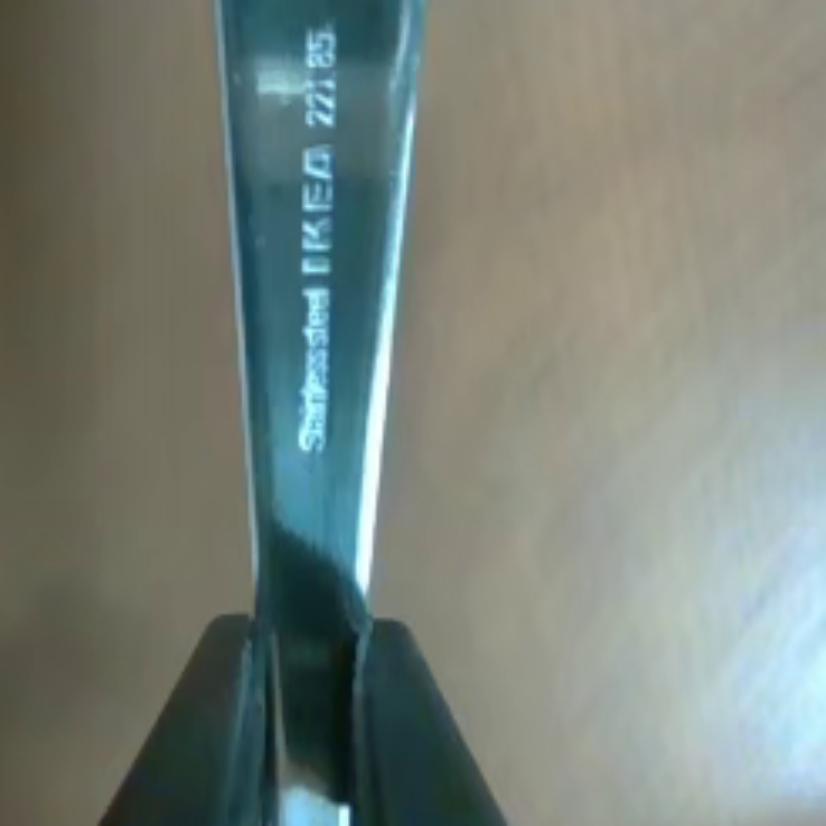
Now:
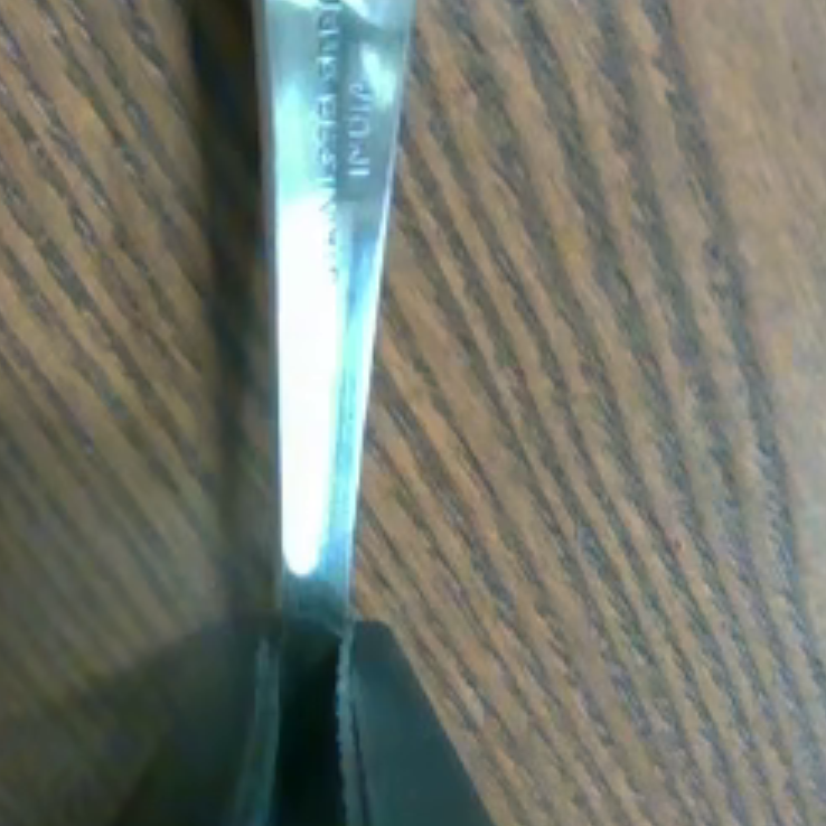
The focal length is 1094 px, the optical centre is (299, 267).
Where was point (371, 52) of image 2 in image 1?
moved
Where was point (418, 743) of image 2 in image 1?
on the gripper
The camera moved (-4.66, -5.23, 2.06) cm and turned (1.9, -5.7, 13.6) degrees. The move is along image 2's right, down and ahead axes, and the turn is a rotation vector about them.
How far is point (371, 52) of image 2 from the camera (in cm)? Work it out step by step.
Same point in image 1: it moved, so can't triangulate
Estimated depth ≈ 8.2 cm
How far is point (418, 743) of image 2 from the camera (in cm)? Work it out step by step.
Same point in image 1: it moves with the camera, so can't triangulate
Estimated depth ≈ 6.9 cm
